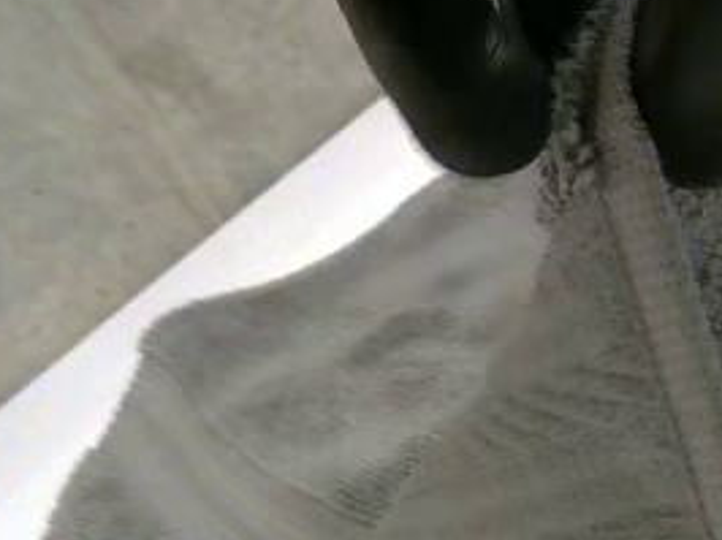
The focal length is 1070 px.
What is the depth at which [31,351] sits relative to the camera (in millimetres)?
681

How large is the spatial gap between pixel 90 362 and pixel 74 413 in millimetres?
74

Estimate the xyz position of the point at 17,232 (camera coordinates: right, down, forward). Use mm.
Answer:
(-206, -23, 675)

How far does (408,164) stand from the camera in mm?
598

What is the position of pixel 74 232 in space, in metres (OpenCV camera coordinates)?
(-0.176, -0.024, 0.689)

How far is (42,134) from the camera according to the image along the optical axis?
67.7 centimetres

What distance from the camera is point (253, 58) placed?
0.733 m

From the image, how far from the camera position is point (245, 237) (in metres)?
0.673

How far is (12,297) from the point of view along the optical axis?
675mm

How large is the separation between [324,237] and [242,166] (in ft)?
0.576

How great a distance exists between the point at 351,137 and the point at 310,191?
7.8 cm

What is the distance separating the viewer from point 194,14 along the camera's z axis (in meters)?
0.712

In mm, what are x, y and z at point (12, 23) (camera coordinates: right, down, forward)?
(-206, -148, 665)

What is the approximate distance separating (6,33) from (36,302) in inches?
6.41

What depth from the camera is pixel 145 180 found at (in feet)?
2.317

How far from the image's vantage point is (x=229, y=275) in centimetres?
62.4
